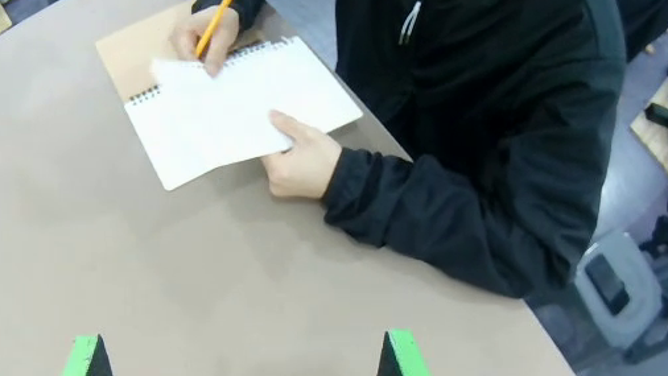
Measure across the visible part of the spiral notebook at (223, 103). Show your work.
Physical span ≈ 25.2 cm
Edge pixels: (137, 133), (326, 68)
Span in the image = sqrt((326 - 137)^2 + (133 - 68)^2) = 200 px
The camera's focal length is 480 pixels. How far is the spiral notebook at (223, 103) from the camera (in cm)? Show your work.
Depth = focal length * physical span / span in the image = 480 * 25.2 / 200 = 60.5 cm
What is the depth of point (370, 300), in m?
0.487
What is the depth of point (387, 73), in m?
0.600
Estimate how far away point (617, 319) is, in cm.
96.1
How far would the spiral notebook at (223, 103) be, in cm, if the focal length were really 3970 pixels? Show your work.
Depth = focal length * physical span / span in the image = 3970 * 25.2 / 200 = 500.2 cm
